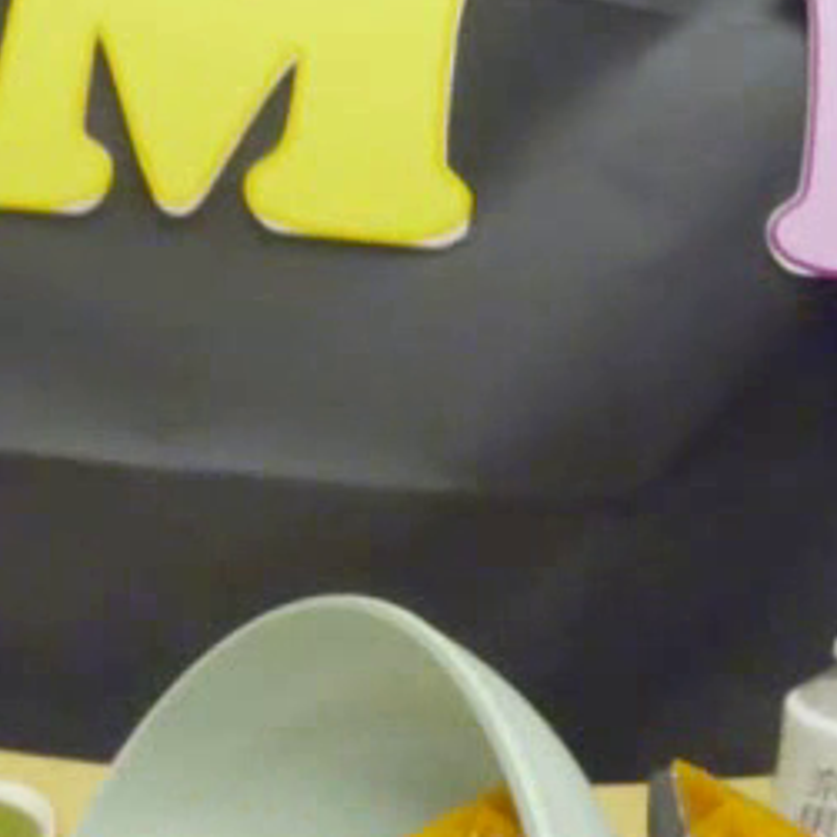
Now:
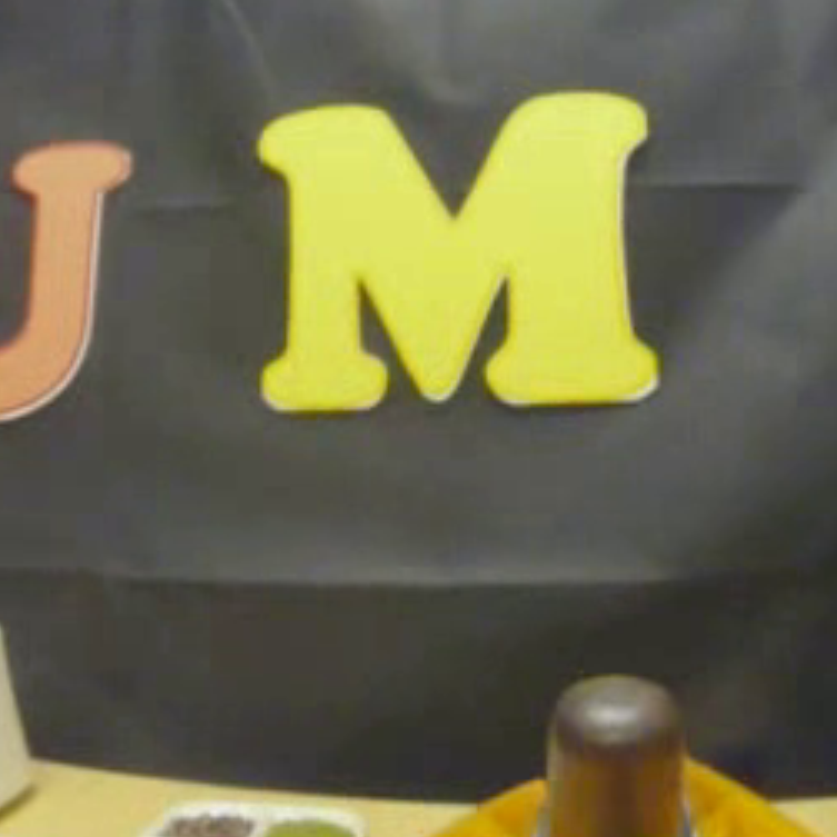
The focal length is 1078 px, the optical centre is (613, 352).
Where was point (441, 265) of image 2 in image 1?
[213, 33]
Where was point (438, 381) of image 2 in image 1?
[180, 188]
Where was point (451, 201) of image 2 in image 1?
out of view
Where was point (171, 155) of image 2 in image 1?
out of view
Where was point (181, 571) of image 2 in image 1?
out of view
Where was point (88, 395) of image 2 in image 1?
out of view
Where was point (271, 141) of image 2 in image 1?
out of view
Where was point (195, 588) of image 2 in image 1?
out of view
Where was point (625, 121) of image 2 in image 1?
out of view
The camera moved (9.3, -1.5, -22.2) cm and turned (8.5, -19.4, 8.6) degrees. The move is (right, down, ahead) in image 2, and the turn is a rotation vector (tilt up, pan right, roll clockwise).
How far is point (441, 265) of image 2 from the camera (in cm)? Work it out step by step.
In image 1: (213, 33)
Lens distortion: too large to triangulate
Estimated depth: about 92.5 cm
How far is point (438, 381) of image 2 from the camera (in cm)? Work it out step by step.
In image 1: (180, 188)
Lens distortion: too large to triangulate
Estimated depth: about 91.4 cm
